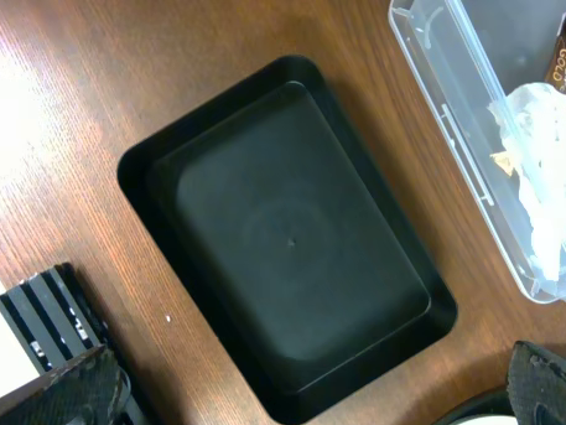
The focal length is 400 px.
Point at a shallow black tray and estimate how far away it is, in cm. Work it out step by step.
Position in the image: (254, 186)
Endpoints: (205, 104), (373, 378)
Size in pixels = sqrt((373 - 205)^2 + (378 - 104)^2) = 321 px
Actual size: about 28.0 cm
Distance = focal length * actual size / size in pixels = 400 * 28.0 / 321 = 34.9 cm
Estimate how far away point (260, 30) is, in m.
0.358
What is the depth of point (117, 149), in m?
0.357
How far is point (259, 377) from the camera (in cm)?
37.0
